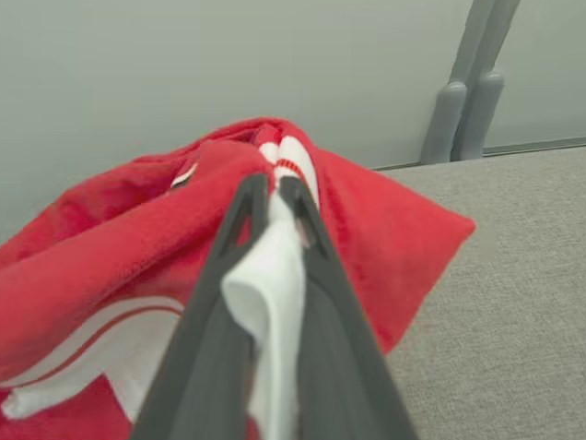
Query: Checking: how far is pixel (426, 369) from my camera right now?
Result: ~23.5 centimeters
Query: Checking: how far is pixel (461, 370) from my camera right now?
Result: ~23.6 centimeters
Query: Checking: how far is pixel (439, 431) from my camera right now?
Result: ~21.8 centimeters
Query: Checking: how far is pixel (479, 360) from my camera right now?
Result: ~23.9 centimeters
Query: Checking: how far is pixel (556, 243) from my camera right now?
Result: ~28.3 centimeters
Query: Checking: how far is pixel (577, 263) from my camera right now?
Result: ~27.5 centimeters
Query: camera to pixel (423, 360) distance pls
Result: ~23.8 centimeters
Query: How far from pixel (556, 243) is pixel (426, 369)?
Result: ~12.0 centimeters
